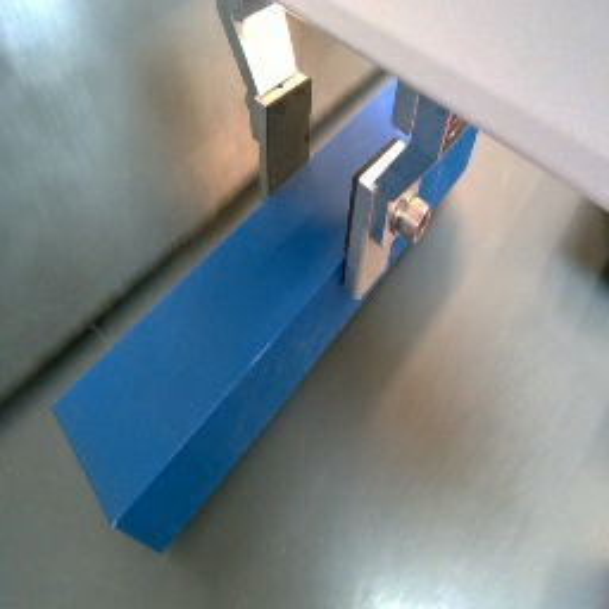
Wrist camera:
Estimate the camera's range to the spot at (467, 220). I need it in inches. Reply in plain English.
8.0 inches.
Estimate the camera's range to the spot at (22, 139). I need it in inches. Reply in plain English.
Somewhere near 6.2 inches.
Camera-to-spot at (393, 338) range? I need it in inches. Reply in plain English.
The camera is 6.7 inches from the spot at (393, 338).
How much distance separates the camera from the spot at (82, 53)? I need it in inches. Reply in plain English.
It's about 6.7 inches away.
